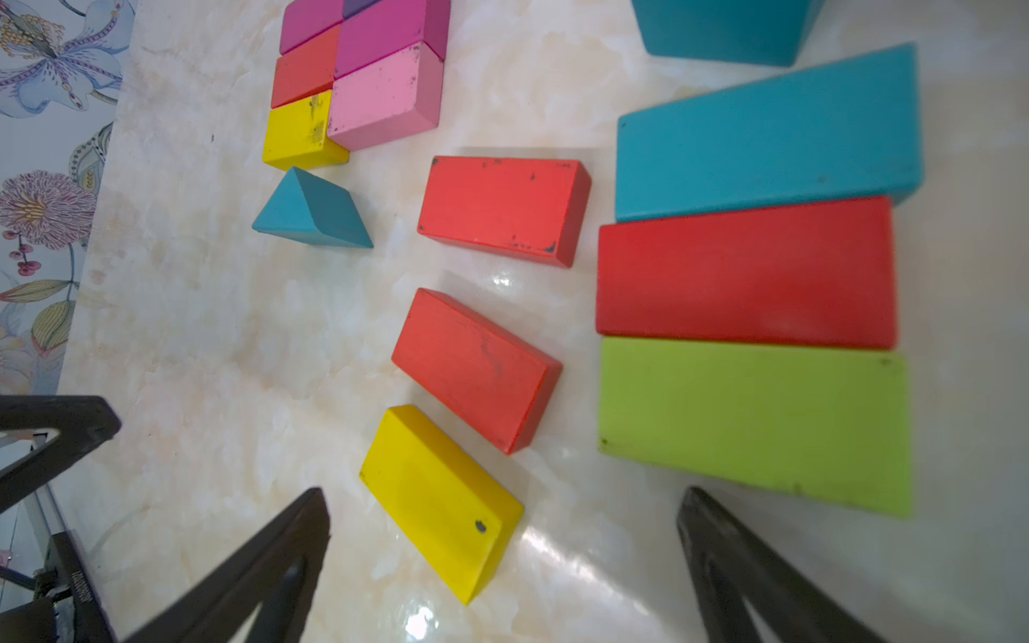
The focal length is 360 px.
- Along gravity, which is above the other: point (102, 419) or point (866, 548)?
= point (102, 419)
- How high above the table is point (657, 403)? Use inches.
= 0.6
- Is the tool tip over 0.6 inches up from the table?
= Yes.
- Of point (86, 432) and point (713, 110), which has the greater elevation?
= point (86, 432)
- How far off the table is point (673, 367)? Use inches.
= 0.6
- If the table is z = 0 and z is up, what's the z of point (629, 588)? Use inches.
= 0.0
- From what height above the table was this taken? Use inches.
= 4.6
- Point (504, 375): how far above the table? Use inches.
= 0.6
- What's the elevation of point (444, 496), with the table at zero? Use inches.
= 0.6
